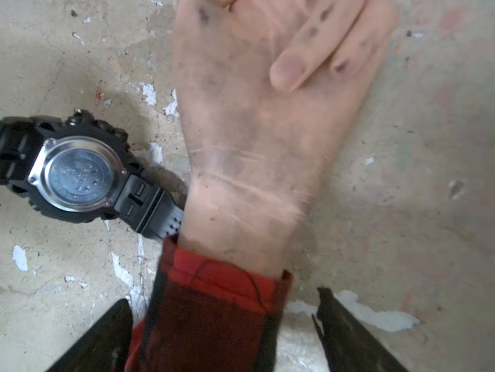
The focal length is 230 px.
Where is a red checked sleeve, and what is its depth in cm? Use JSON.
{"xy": [203, 340], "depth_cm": 7.9}
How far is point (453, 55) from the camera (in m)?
0.11
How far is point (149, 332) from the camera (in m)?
0.09
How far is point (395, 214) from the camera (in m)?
0.11
